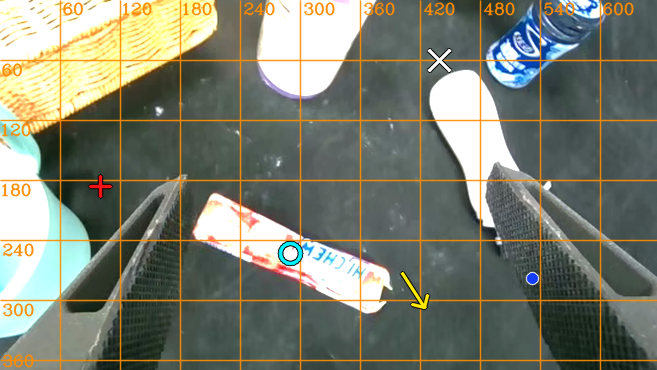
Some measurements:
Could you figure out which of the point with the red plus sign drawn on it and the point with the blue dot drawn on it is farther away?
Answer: The point with the red plus sign drawn on it, I'd say.
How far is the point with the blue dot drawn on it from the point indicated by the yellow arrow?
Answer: About 19.0 cm.
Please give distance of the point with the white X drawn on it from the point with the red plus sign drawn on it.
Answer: 29.4 cm or so.
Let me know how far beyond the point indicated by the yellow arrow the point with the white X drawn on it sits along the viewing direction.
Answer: 8.6 cm farther.
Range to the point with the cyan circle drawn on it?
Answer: Around 24.6 cm.
